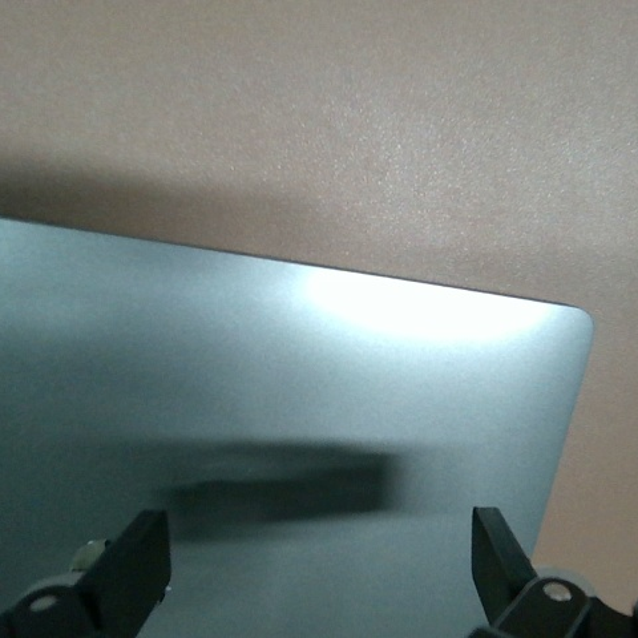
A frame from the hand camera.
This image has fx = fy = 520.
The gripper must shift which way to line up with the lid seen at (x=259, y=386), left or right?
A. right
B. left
B. left

